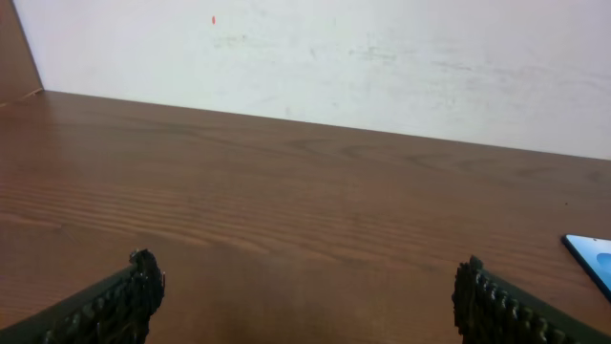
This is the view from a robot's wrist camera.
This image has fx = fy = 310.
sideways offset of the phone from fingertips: 13.3 in to the right
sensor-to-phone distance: 14.4 in
